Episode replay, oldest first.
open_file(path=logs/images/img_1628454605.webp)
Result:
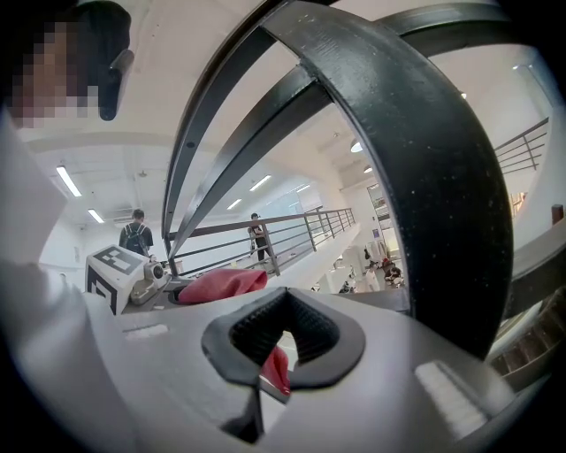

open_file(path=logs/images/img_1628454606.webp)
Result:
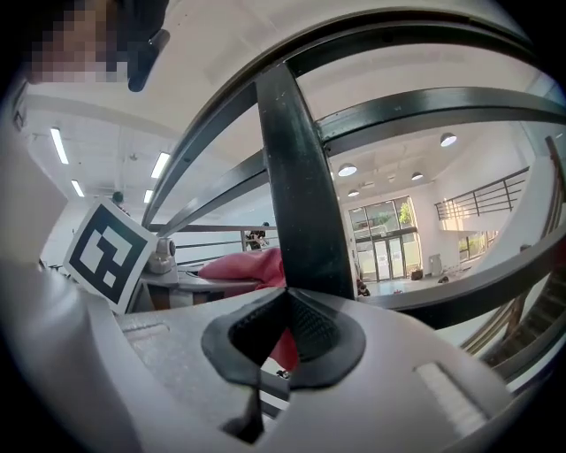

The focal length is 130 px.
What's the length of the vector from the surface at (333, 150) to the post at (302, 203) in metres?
About 0.06 m
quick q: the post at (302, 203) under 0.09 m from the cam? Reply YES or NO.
NO
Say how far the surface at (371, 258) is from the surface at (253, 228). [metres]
About 6.66 m
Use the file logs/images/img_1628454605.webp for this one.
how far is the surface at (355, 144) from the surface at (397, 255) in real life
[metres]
About 6.00 m
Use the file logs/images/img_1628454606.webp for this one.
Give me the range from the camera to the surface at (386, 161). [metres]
About 4.45 m
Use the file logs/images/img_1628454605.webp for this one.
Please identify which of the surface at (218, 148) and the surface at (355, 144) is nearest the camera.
The surface at (218, 148)
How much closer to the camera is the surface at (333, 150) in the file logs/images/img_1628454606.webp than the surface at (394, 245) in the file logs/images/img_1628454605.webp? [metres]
5.50 m
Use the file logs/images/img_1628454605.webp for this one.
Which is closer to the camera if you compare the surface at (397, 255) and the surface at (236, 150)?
The surface at (236, 150)
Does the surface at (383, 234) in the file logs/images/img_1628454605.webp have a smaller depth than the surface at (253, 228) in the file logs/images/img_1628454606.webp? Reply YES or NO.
NO
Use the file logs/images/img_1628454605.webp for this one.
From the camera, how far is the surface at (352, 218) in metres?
About 6.54 m
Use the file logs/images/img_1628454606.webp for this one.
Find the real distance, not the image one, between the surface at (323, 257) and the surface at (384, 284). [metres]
About 7.77 m
